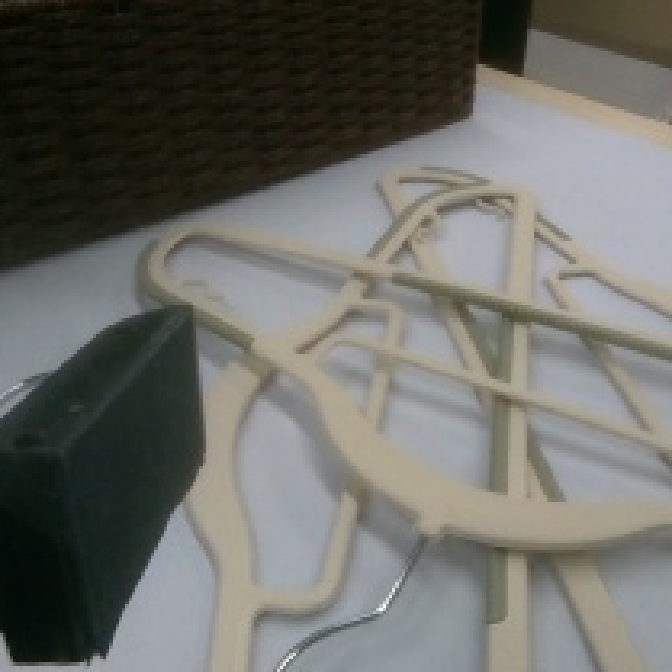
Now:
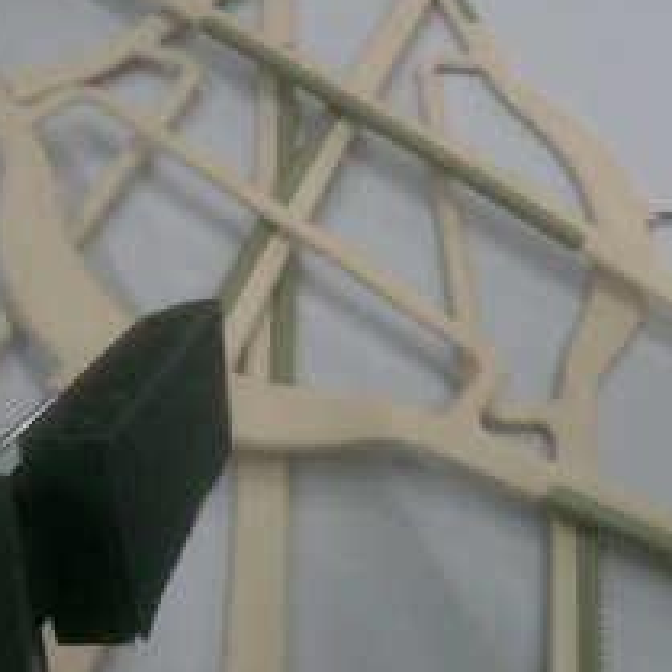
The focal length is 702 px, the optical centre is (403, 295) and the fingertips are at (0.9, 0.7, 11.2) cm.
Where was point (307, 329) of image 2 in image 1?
[559, 471]
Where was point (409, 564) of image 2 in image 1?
out of view
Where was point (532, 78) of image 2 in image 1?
[628, 270]
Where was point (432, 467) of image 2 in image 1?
out of view
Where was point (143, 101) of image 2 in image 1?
[370, 338]
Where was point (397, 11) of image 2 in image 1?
[515, 244]
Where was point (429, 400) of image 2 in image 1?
[670, 498]
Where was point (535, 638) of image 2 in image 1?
out of view
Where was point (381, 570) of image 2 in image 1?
out of view
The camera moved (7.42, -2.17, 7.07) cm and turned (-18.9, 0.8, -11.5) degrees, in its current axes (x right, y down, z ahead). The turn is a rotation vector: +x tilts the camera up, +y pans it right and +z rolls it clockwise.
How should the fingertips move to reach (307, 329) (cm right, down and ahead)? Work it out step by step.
Match in image 1: (559, 471)
Lens distortion: small
With the camera's turn undone = (559, 471) rotated by (18.9, -0.8, 11.5) degrees = (530, 263)
Parallax in x = 530 − 307 = 223 px
Pixels from centre = 530 − 403 = 127 px
Depth = (focal length × move right − pixels from centre × move ahead) / parallax = (702 × 7.42 − 127 × 7.07) / 223 = (5208.84 − 897.89) / 223 = 4310.95 / 223 = 19.3 cm
Right of the camera = (x − centre x) × depth / focal length = (307 − 403) × 19.3 / 702 = -2.6 cm
Down from the camera = (y − centre y) × depth / focal length = (329 − 295) × 19.3 / 702 = 0.9 cm
Offset = (right, down, depth) − fingertips = (-2.6, 0.9, 19.3) − (0.9, 0.7, 11.2) = (-3.5, 0.2, 8.1) cm
If I closed now, would that point be between the fingertips? no
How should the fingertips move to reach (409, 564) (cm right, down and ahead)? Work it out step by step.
Match in image 1: out of view, so can't triangulate
Depth ≈ 15.9 cm
Right of the camera = (x − centre x) × depth / focal length = (409 − 403) × 15.9 / 702 = 0.1 cm
Down from the camera = (y − centre y) × depth / focal length = (564 − 295) × 15.9 / 702 = 6.1 cm
Offset = (right, down, depth) − fingertips = (0.1, 6.1, 15.9) − (0.9, 0.7, 11.2) = (-0.8, 5.4, 4.7) cm
If I closed now, would that point be between the fingertips? no
